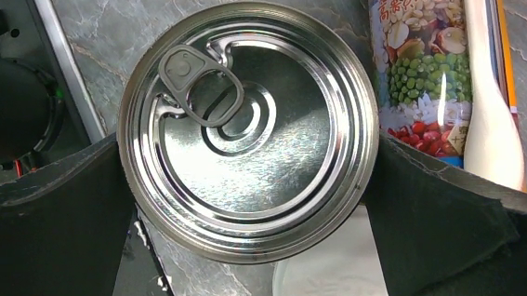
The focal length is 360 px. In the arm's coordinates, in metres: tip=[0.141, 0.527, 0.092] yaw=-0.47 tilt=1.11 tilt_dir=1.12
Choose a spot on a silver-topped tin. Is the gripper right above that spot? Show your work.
Silver-topped tin: pixel (249, 143)
Where the gripper would land: (248, 135)
Offset right in the picture ~ 0.002 m
Offset up in the picture ~ -0.006 m
Picture right, in the arm's axes = (cos(yaw), sin(yaw)) = (cos(-0.47), sin(-0.47)) = (0.892, -0.453)
Picture up, in the arm's axes = (-sin(yaw), cos(yaw)) = (0.453, 0.892)
Move = offset right * picture right + offset up * picture up = 0.002 * (0.892, -0.453) + (-0.006) * (0.453, 0.892) = (-0.001, -0.006) m
Target = tip + move = (0.141, 0.527) + (-0.001, -0.006) = (0.140, 0.521) m
Distance to move = sqrt((-0.001)**2 + (-0.006)**2) = 0.006 m
Lined up (within 0.02 m)? 0.006 < 0.02, so yes
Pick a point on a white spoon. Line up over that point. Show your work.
White spoon: pixel (493, 155)
Where the gripper would land: (248, 135)
Offset right in the picture ~ 0.099 m
Offset up in the picture ~ -0.009 m
Picture right, in the arm's axes = (cos(yaw), sin(yaw)) = (cos(-0.47), sin(-0.47)) = (0.892, -0.453)
Picture up, in the arm's axes = (-sin(yaw), cos(yaw)) = (0.453, 0.892)
Move = offset right * picture right + offset up * picture up = 0.099 * (0.892, -0.453) + (-0.009) * (0.453, 0.892) = (0.084, -0.053) m
Target = tip + move = (0.141, 0.527) + (0.084, -0.053) = (0.225, 0.474) m
Distance to move = sqrt(0.084**2 + (-0.053)**2) = 0.099 m
Lined up already (within 0.02 m)? 0.099 >= 0.02, so no
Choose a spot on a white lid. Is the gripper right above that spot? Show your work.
White lid: pixel (334, 279)
Where the gripper would land: (248, 135)
Offset right in the picture ~ 0.044 m
Offset up in the picture ~ -0.074 m
Picture right, in the arm's axes = (cos(yaw), sin(yaw)) = (cos(-0.47), sin(-0.47)) = (0.892, -0.453)
Picture up, in the arm's axes = (-sin(yaw), cos(yaw)) = (0.453, 0.892)
Move = offset right * picture right + offset up * picture up = 0.044 * (0.892, -0.453) + (-0.074) * (0.453, 0.892) = (0.006, -0.086) m
Target = tip + move = (0.141, 0.527) + (0.006, -0.086) = (0.147, 0.441) m
Distance to move = sqrt(0.006**2 + (-0.086)**2) = 0.086 m
Lined up (within 0.02 m)? 0.086 >= 0.02, so no
